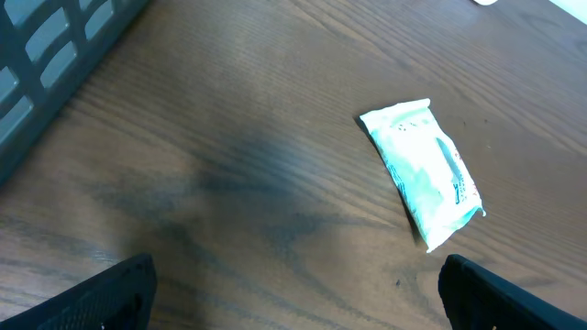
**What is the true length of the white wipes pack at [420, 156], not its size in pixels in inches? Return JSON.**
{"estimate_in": 4.7}

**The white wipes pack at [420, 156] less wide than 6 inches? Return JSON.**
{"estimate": true}

